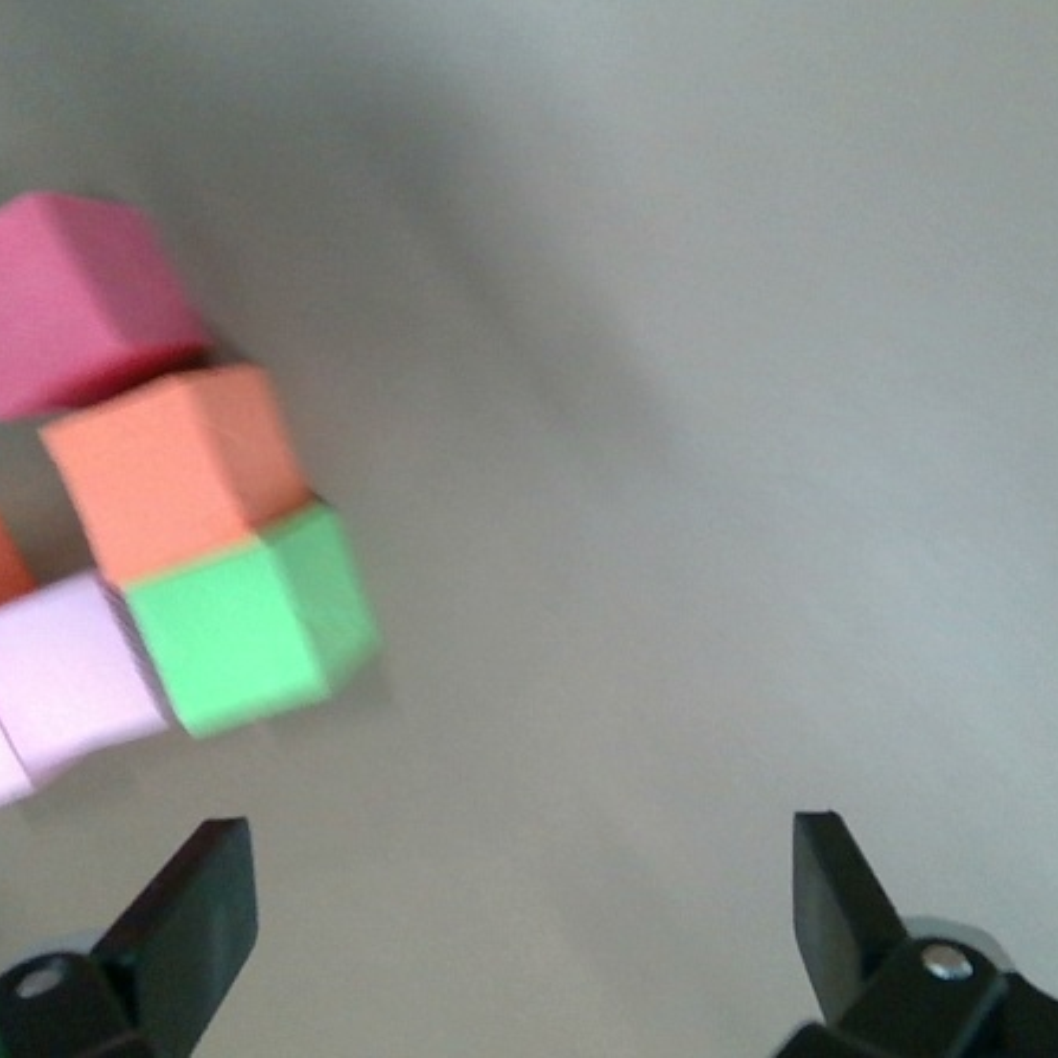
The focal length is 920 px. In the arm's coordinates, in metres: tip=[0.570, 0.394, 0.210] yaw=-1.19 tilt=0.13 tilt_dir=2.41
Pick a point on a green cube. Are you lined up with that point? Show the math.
Green cube: pixel (254, 623)
Going straight down, the gripper lands at: (616, 544)
Error right in the picture ≈ -0.128 m
Error up in the picture ≈ -0.016 m
Picture right, in the arm's axes = (cos(yaw), sin(yaw)) = (cos(-1.19), sin(-1.19)) = (0.372, -0.928)
Picture up, in the arm's axes = (-sin(yaw), cos(yaw)) = (0.928, 0.372)
Move = error right · picture right + error up · picture up = -0.128 · (0.372, -0.928) + (-0.016) · (0.928, 0.372) = (-0.062, 0.113) m
Target = tip + move = (0.570, 0.394) + (-0.062, 0.113) = (0.508, 0.507) m
Distance to move = √((-0.062)² + 0.113²) = 0.129 m
Lined up (within 0.02 m)? 0.129 ≥ 0.02, so no
